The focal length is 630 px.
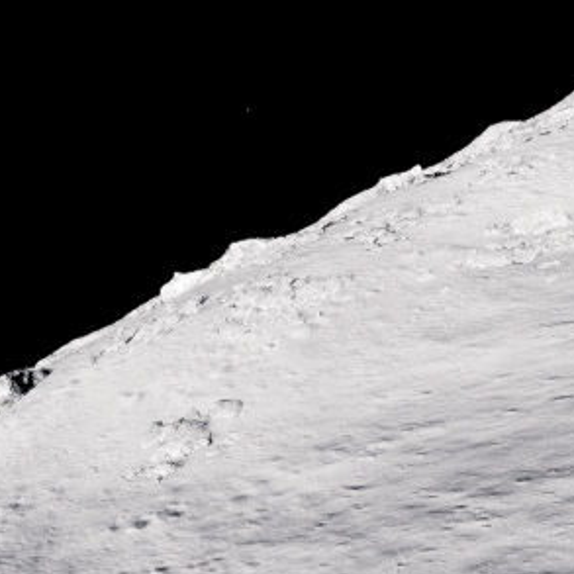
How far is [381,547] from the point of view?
44.3ft

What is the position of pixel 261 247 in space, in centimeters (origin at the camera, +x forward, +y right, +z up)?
(5556, -267, 352)

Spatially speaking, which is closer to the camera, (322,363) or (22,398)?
(322,363)

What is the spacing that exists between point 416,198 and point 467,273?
55.4 feet

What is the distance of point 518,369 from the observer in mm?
21174

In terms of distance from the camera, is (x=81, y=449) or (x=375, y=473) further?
(x=81, y=449)

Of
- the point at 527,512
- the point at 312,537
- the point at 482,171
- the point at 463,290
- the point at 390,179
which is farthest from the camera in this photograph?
the point at 390,179

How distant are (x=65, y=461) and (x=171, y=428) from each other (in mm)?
5513

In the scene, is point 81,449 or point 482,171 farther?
point 482,171

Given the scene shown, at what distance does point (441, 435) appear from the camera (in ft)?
59.9

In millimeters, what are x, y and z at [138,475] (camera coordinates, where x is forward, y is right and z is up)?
(23147, -5681, -6959)

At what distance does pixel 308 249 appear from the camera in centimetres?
4431

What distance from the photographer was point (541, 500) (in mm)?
13137

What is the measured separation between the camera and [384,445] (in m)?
19.1

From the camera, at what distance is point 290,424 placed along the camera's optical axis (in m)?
23.3

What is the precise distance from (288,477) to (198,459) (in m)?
4.86

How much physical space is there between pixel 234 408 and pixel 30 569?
977 cm

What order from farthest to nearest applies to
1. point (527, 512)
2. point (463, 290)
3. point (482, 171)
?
point (482, 171) → point (463, 290) → point (527, 512)

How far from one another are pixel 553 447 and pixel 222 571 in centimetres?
782

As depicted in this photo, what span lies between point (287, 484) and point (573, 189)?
2930cm

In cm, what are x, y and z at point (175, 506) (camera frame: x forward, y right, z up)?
(1971, -363, -681)

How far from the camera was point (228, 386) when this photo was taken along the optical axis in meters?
28.3

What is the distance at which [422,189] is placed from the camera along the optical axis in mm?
49382
